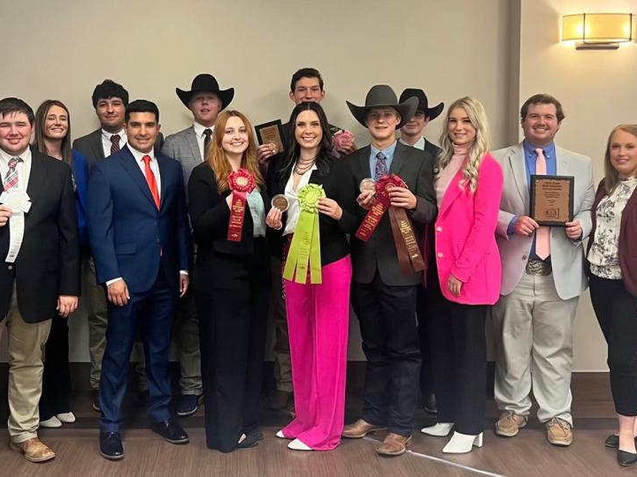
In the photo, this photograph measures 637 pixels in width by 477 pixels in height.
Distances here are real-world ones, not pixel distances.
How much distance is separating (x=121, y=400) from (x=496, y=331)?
1915 mm

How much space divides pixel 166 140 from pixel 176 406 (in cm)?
149

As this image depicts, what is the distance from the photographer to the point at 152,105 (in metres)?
3.55

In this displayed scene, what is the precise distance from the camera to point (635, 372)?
363 centimetres

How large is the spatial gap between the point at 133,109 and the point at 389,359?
1.70 m

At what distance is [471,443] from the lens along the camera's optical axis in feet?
12.1

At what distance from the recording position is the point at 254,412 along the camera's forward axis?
3785mm

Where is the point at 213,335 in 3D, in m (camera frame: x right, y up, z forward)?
(-0.49, -0.46, 3.58)

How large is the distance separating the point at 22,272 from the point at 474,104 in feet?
7.10

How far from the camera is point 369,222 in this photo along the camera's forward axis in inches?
135

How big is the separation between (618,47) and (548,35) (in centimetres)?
40

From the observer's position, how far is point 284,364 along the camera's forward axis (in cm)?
428

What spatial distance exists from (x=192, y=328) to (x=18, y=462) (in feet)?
3.81

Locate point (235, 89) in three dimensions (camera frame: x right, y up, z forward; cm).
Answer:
(-51, 92, 469)

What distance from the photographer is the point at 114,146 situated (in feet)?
13.5

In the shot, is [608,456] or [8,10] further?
[8,10]

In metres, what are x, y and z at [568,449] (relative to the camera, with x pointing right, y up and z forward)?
(1.21, -1.02, 3.75)

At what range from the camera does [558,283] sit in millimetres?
3791

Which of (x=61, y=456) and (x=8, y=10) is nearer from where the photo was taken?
(x=61, y=456)

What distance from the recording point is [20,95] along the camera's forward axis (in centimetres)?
461
